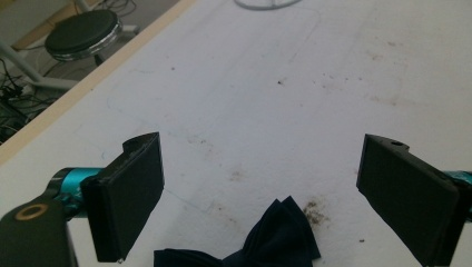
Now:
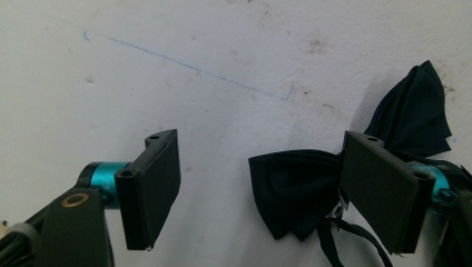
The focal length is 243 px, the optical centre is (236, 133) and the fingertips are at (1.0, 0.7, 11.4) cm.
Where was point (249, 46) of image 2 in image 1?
[193, 171]
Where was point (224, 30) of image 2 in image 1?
[180, 159]
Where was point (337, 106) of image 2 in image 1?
[239, 221]
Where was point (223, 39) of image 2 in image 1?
[178, 165]
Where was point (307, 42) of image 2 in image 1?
[230, 173]
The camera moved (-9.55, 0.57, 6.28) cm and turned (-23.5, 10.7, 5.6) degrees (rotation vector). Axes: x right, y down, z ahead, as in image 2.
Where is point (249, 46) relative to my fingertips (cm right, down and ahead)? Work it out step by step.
Same point in image 1: (193, 171)
Lens distortion: small
With the camera's turn undone = (193, 171) rotated by (23.5, -10.7, -5.6) degrees = (141, 76)
Parallax in x = 141 - 249 = -108 px
Pixels from centre = 141 - 236 = -95 px
Depth = (focal length * move right - pixels from centre * move ahead) / parallax = (243 * (-9.55) - (-95) * 6.28) / (-108) = (-2320.65 - (-596.6)) / (-108) = -1724.05 / (-108) = 16.0 cm
Right of the camera = (x - centre x) * depth / focal length = (249 - 236) * 16.0 / 243 = 0.9 cm
Down from the camera = (y - centre y) * depth / focal length = (46 - 133) * 16.0 / 243 = -5.7 cm
Offset = (right, down, depth) - fingertips = (0.9, -5.7, 16.0) - (1.0, 0.7, 11.4) = (-0.1, -6.4, 4.6) cm
Would closing now pinch that exact spot? no
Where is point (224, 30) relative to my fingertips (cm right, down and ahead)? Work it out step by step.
Same point in image 1: (180, 159)
Lens distortion: small
With the camera's turn undone = (180, 159) rotated by (23.5, -10.7, -5.6) degrees = (124, 64)
Parallax in x = 124 - 224 = -100 px
Pixels from centre = 124 - 236 = -112 px
Depth = (focal length * move right - pixels from centre * move ahead) / parallax = (243 * (-9.55) - (-112) * 6.28) / (-100) = (-2320.65 - (-703.36)) / (-100) = -1617.29 / (-100) = 16.2 cm
Right of the camera = (x - centre x) * depth / focal length = (224 - 236) * 16.2 / 243 = -0.8 cm
Down from the camera = (y - centre y) * depth / focal length = (30 - 133) * 16.2 / 243 = -6.9 cm
Offset = (right, down, depth) - fingertips = (-0.8, -6.9, 16.2) - (1.0, 0.7, 11.4) = (-1.8, -7.6, 4.8) cm
Would closing now pinch that exact spot? no
